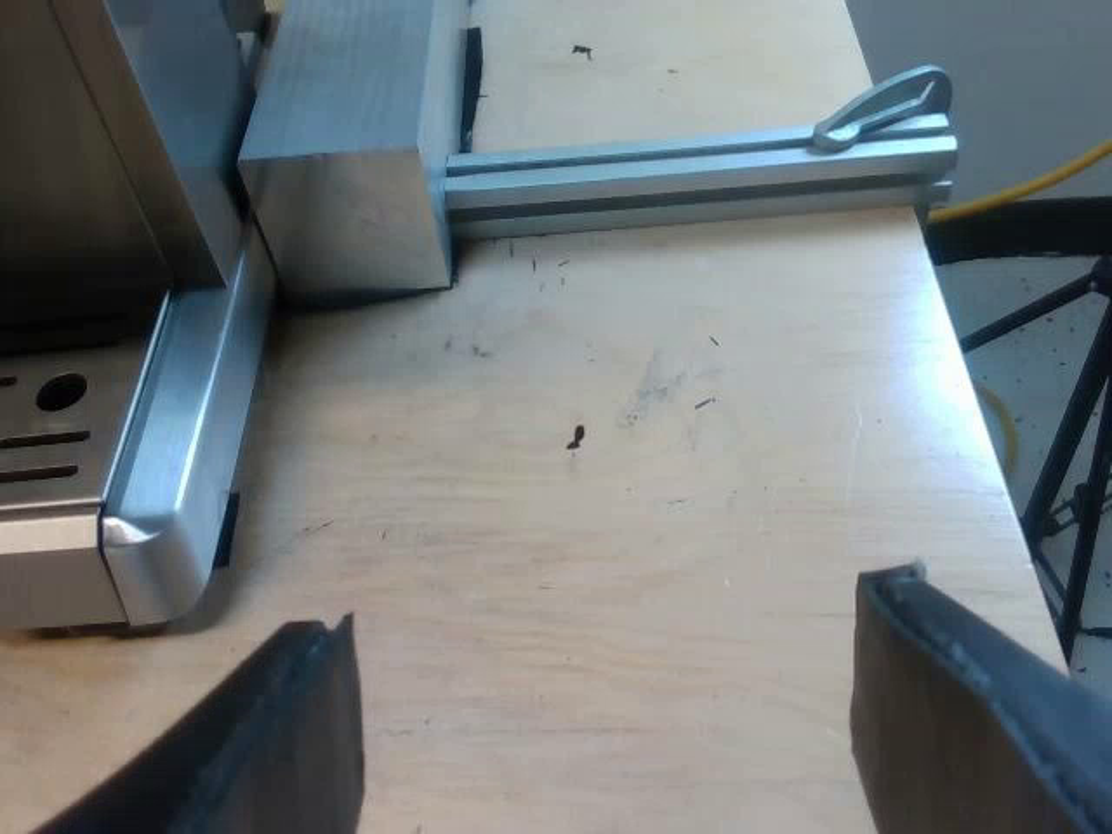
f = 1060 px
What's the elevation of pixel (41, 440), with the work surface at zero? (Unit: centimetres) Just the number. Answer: 5.6
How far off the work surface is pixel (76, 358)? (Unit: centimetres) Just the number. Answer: 5.7
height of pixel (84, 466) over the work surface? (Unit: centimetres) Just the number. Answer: 5.8
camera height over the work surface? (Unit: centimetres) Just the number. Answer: 33.4
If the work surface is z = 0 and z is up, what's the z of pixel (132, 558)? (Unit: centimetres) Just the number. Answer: 4.7
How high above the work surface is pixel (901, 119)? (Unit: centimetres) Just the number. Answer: 3.1
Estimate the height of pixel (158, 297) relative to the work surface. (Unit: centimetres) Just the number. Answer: 5.7
